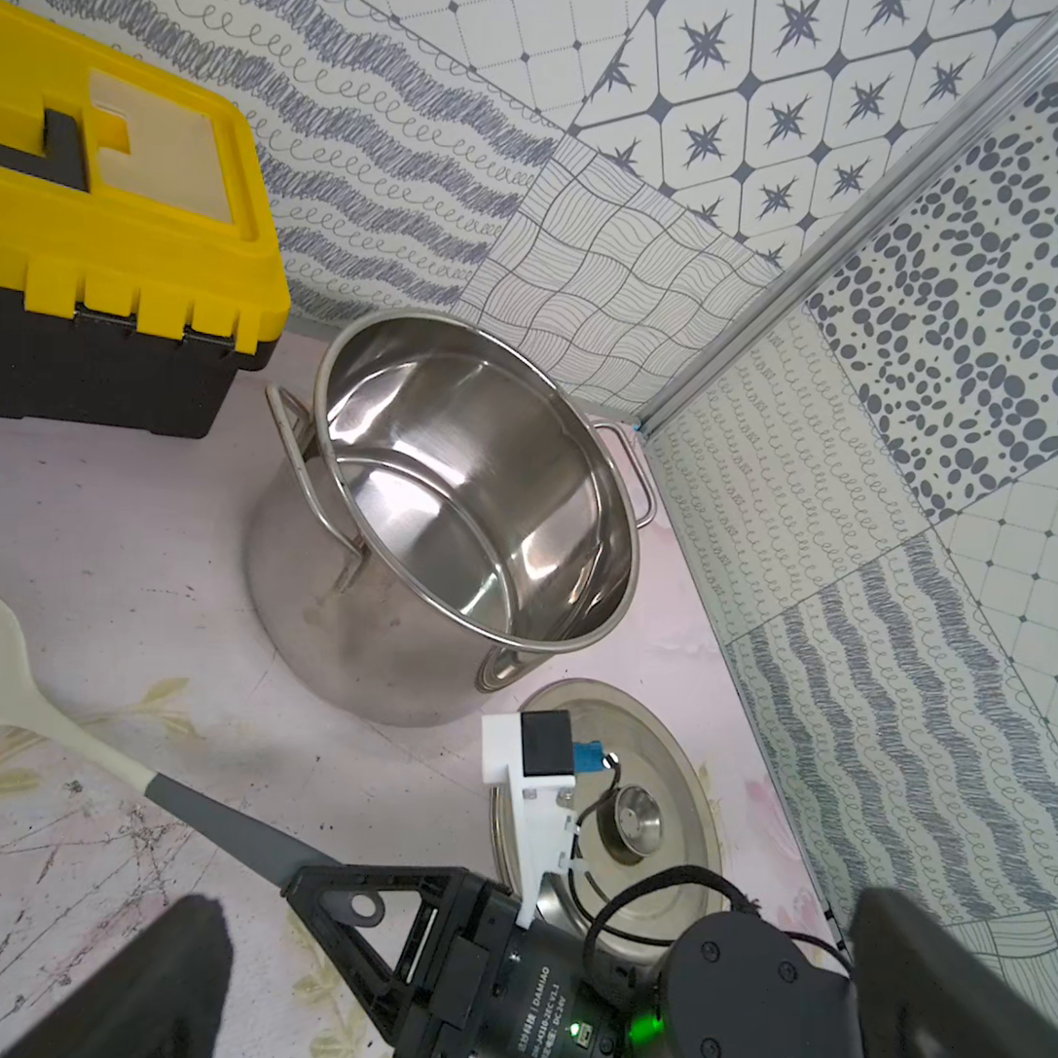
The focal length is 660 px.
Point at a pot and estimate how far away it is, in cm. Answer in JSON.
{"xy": [444, 555], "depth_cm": 61.8}
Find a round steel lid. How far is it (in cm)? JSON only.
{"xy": [612, 721], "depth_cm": 63.7}
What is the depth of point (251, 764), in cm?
43.3
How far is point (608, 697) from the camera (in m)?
0.659
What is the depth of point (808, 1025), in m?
0.215
